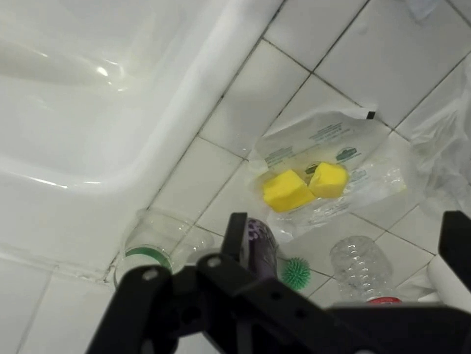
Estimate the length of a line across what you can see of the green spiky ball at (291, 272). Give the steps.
True size ~ 3.6 cm
Opposite edges: (282, 271), (310, 276)
Size in the image = sqrt((310 - 282)**2 + (276 - 271)**2) = 28 px
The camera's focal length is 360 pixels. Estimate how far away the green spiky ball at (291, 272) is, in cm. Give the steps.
Distance from the camera = focal length * true size / size in the image = 360 * 3.6 / 28 = 46.3 cm
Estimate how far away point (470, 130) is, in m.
0.381
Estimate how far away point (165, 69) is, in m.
0.447
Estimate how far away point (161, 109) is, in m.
0.342
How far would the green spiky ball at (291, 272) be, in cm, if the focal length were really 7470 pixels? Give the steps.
Distance from the camera = focal length * true size / size in the image = 7470 * 3.6 / 28 = 960.4 cm
